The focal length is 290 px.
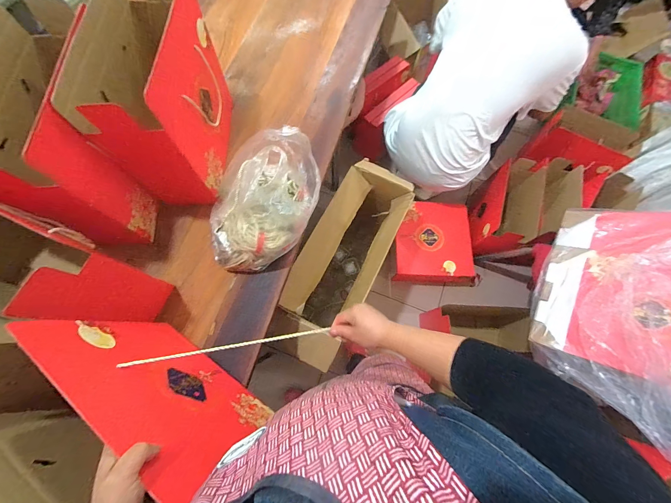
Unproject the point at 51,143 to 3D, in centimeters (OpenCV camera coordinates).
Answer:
(-48.8, -18.5, 49.7)

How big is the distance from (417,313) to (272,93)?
107.0cm

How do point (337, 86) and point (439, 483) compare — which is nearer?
point (439, 483)

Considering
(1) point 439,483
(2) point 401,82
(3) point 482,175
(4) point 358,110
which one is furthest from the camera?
(3) point 482,175

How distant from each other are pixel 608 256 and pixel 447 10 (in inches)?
39.09

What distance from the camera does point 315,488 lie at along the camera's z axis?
0.19 m

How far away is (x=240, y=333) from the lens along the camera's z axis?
0.68 m

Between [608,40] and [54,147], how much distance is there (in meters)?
2.70

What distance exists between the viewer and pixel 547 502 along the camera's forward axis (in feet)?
0.41

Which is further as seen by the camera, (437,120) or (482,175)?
(482,175)

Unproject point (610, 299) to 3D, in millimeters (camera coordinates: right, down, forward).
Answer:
(796, 140, 835)

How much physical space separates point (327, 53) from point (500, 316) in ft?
3.91

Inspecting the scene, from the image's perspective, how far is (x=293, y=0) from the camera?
1.03 meters

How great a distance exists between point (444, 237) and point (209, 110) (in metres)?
1.04

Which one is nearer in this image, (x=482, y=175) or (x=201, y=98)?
(x=201, y=98)

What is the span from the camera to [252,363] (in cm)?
66.4

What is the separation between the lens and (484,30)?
84.9 cm

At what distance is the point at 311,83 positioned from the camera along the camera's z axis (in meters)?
0.93

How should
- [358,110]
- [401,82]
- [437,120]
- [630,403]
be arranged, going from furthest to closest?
[401,82] > [358,110] > [437,120] > [630,403]

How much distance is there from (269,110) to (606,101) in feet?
6.62

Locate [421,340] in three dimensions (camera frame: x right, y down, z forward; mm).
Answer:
(128, 132, 428)

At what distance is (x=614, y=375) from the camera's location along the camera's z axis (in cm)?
74.7

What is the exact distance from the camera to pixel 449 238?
1.31m
